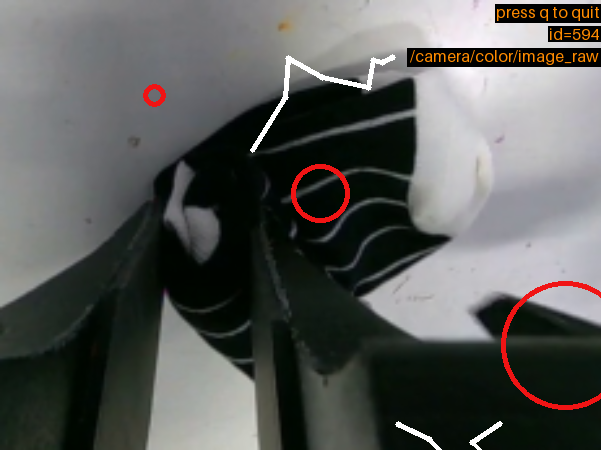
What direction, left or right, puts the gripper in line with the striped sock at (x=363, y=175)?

right

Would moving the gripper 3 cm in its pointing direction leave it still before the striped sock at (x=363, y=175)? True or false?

False.

